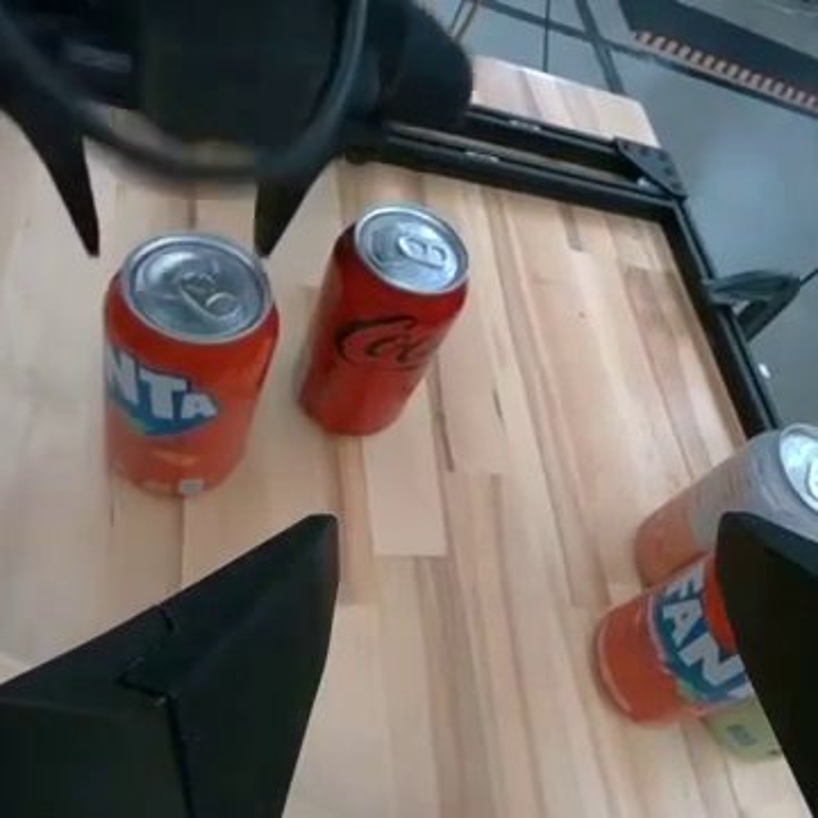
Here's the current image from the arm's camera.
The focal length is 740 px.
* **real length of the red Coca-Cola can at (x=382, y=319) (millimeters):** 127
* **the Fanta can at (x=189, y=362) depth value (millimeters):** 276
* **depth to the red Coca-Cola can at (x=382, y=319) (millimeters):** 328
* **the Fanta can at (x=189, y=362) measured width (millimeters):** 62
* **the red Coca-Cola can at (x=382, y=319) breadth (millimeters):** 60
